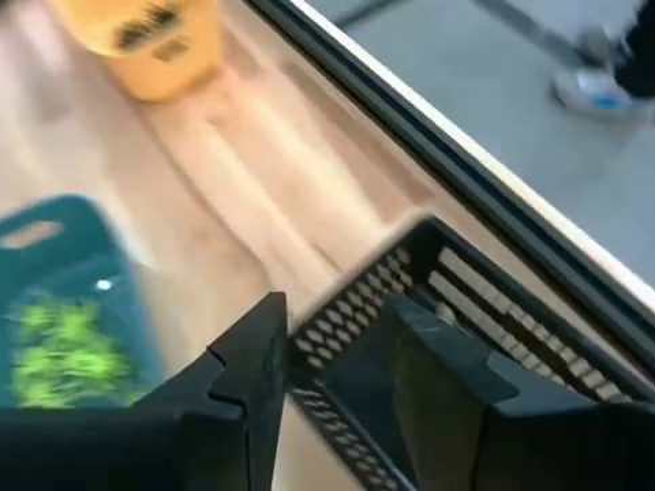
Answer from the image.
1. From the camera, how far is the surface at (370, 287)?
approximately 22.7 centimetres
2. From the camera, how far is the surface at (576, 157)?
approximately 130.6 centimetres
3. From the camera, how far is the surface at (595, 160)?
approximately 129.7 centimetres
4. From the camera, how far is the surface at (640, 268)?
approximately 114.4 centimetres
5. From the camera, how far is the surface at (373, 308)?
approximately 24.2 centimetres
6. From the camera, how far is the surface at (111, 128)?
approximately 34.5 centimetres
